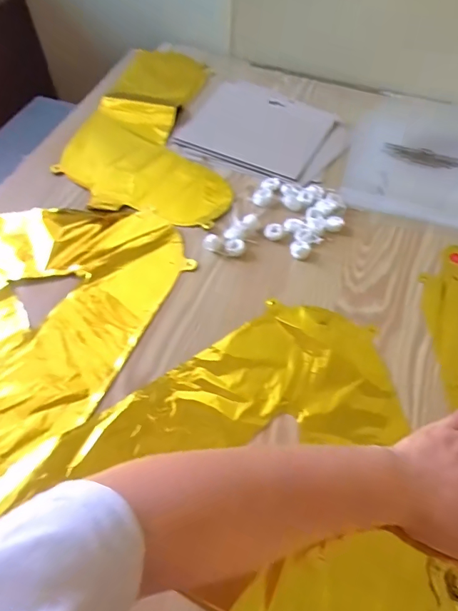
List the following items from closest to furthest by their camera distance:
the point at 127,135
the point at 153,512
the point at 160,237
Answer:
the point at 153,512, the point at 160,237, the point at 127,135

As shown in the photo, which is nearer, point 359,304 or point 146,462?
point 146,462

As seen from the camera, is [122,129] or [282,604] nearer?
[282,604]

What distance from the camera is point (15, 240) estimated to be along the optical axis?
511 mm

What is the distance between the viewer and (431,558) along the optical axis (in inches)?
13.11

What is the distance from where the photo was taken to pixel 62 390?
40.5 centimetres

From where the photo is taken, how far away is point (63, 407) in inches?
15.66

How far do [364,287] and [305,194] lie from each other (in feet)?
0.512

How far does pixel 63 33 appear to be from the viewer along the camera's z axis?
106.6cm

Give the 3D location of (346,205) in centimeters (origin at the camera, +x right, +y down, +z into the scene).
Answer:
(15.3, -13.1, 56.2)

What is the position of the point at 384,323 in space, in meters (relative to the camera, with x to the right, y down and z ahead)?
(0.167, 0.019, 0.460)

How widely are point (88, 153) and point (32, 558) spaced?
55.8cm

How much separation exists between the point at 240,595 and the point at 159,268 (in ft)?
1.064

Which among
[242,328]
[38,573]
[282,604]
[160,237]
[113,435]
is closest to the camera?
[38,573]

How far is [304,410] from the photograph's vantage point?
399mm

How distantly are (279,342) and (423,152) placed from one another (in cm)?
39.3

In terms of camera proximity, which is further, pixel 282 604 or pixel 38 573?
pixel 282 604

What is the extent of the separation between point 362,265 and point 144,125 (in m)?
0.398

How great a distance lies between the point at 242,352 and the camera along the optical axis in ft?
1.424

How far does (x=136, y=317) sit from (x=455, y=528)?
1.093ft

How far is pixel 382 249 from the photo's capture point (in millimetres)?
520

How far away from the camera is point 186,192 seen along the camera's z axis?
0.581m

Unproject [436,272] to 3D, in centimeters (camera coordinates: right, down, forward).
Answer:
(24.3, -3.9, 50.2)
